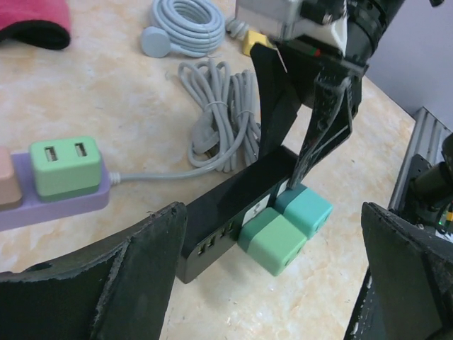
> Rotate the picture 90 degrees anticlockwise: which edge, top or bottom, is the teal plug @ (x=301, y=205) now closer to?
top
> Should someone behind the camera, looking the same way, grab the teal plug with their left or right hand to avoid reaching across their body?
right
